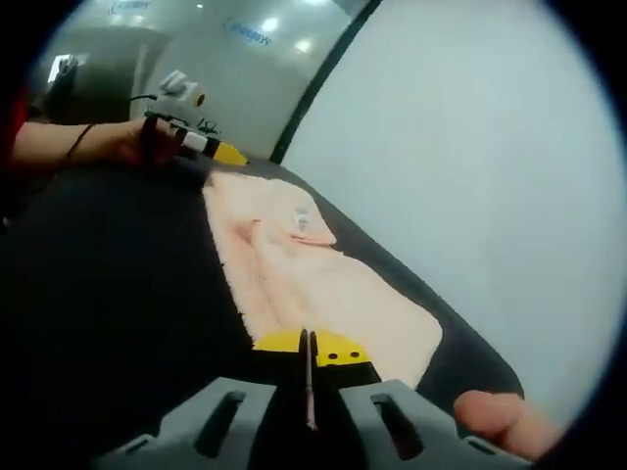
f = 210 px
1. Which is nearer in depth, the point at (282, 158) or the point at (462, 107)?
The point at (462, 107)
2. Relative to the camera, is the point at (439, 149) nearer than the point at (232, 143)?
Yes
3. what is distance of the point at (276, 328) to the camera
Roughly 125 millimetres
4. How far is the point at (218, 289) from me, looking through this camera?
Roughly 140 millimetres
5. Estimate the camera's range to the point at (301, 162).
Roughly 854 millimetres
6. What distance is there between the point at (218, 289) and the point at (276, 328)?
Roughly 53 millimetres
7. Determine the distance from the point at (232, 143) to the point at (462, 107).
Roughly 973 millimetres
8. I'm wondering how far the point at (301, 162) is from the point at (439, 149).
Roughly 578 millimetres
